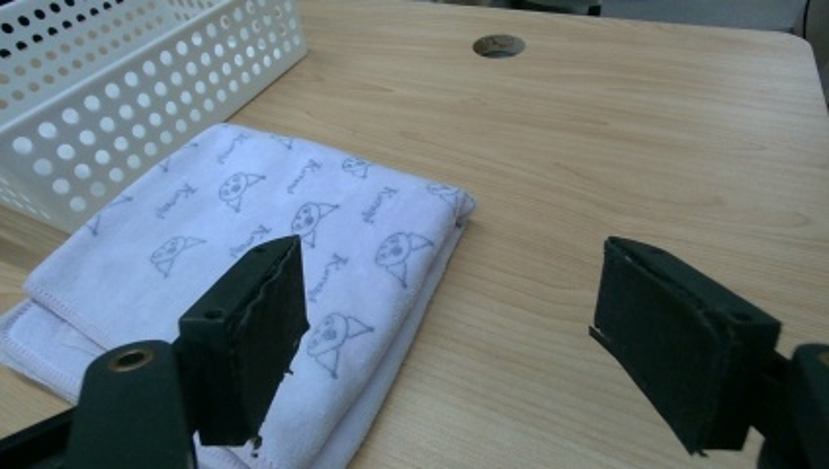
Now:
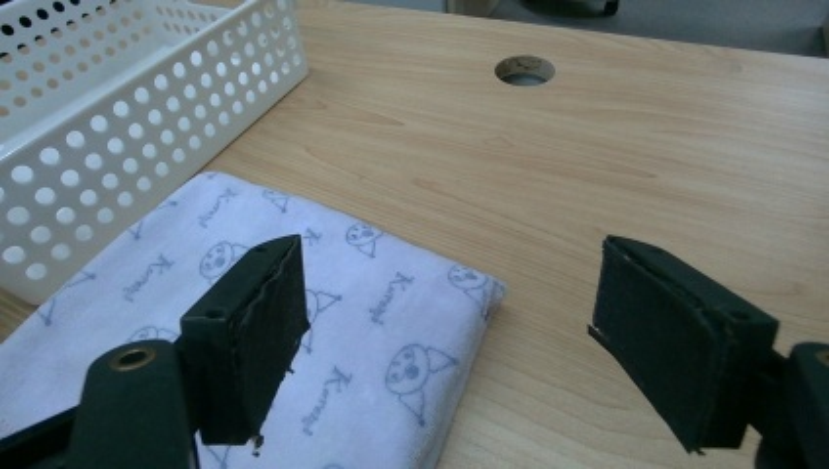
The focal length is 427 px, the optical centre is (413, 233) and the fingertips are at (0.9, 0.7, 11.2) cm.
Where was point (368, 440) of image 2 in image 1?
[362, 298]
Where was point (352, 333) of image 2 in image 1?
[348, 230]
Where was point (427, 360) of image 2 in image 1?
[409, 242]
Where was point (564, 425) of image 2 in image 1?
[523, 301]
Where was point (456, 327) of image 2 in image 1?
[432, 219]
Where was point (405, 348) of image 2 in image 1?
[391, 236]
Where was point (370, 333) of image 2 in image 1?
[363, 229]
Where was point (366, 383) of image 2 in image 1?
[360, 263]
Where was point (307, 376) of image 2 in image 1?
[312, 262]
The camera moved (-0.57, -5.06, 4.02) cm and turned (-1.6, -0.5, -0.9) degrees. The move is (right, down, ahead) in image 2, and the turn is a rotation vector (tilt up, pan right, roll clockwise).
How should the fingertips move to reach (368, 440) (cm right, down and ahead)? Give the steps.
In image 1: (362, 298)
Lens distortion: small
Corrected for the turn = (362, 298) rotated by (1.6, 0.5, 0.9) degrees = (365, 285)
Parallax in y = 285 − 440 = -155 px
Pixels from centre = 285 − 233 = 52 px
Depth = (focal length × move down − pixels from centre × move ahead) / parallax = (427 × (-5.06) − 52 × 4.02) / (-155) = (-2160.62 − 209.04) / (-155) = -2369.66 / (-155) = 15.3 cm
Right of the camera = (x − centre x) × depth / focal length = (368 − 413) × 15.3 / 427 = -1.6 cm
Down from the camera = (y − centre y) × depth / focal length = (440 − 233) × 15.3 / 427 = 7.4 cm
Offset = (right, down, depth) − fingertips = (-1.6, 7.4, 15.3) − (0.9, 0.7, 11.2) = (-2.5, 6.7, 4.1) cm
Is that point where the fingertips would close? no
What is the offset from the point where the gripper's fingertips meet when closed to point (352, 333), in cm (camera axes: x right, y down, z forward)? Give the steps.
In image 1: (348, 230)
Lens distortion: small
Corrected for the turn = (348, 230) rotated by (1.6, 0.5, 0.9) degrees = (352, 217)
Parallax in y = 217 − 333 = -116 px
Pixels from centre = 217 − 233 = -16 px
Depth = (focal length × move down − pixels from centre × move ahead) / parallax = (427 × (-5.06) − (-16) × 4.02) / (-116) = (-2160.62 − (-64.32)) / (-116) = -2096.3 / (-116) = 18.1 cm
Right of the camera = (x − centre x) × depth / focal length = (352 − 413) × 18.1 / 427 = -2.6 cm
Down from the camera = (y − centre y) × depth / focal length = (333 − 233) × 18.1 / 427 = 4.2 cm
Offset = (right, down, depth) − fingertips = (-2.6, 4.2, 18.1) − (0.9, 0.7, 11.2) = (-3.5, 3.5, 6.9) cm
Is that point where the fingertips would close? no
